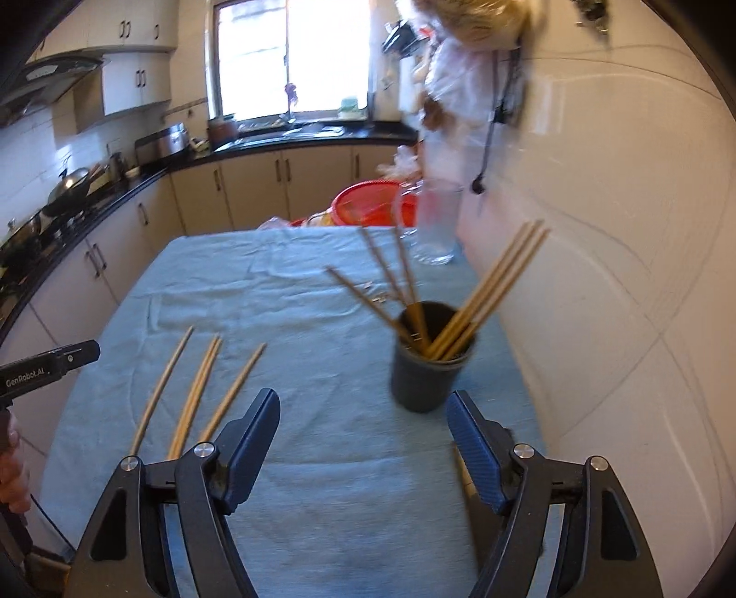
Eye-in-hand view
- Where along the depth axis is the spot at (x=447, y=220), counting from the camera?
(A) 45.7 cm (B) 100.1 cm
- (A)
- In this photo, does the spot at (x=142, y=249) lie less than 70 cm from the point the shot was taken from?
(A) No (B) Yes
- (A)
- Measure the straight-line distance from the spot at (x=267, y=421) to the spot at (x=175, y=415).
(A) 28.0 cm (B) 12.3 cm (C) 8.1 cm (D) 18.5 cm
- (A)
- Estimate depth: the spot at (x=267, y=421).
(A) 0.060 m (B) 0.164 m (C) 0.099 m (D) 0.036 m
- (C)
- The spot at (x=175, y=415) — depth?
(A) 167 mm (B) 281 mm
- (B)
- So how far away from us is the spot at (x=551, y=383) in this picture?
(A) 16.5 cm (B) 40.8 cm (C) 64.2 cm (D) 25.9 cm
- (B)
